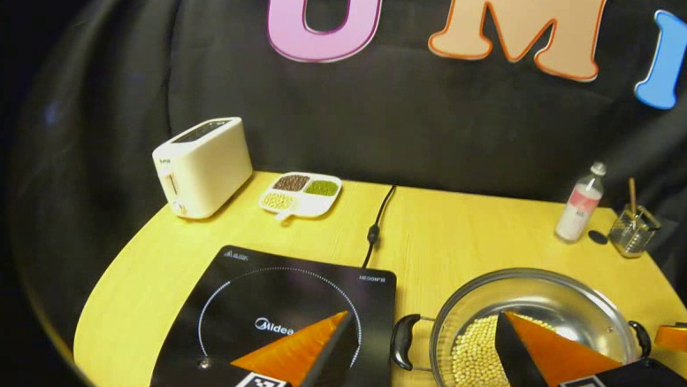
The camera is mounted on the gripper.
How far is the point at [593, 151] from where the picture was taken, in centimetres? roughly 44.1 cm
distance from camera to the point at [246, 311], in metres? roughly 0.288 m
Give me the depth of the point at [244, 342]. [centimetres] roughly 25.1 cm
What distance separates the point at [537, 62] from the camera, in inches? roughly 14.7 in
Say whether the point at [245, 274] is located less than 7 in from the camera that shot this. no
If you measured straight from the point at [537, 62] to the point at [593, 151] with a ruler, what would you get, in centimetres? roughly 28.2 cm
